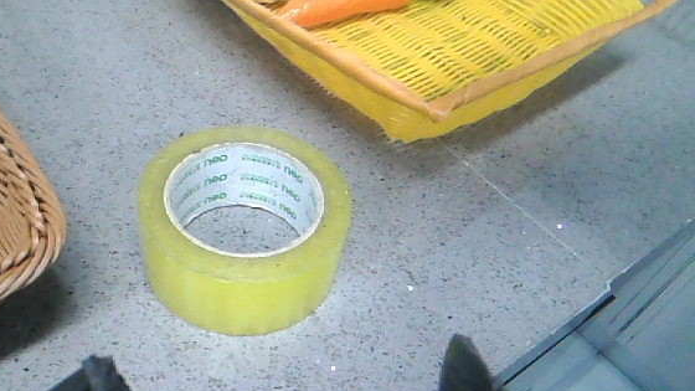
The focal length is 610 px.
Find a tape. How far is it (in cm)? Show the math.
Location: (255, 166)
Opposite edges: (244, 127), (244, 334)
Apparent size = 334 - 127 = 207 px
True size ≈ 11.8 cm
Depth = focal length × true size / apparent size = 610 × 11.8 / 207 = 34.8 cm
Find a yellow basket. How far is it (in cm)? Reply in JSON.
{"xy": [431, 66], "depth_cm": 46.5}
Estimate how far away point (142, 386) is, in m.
0.29
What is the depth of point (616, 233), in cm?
39.4
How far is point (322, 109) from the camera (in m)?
0.44
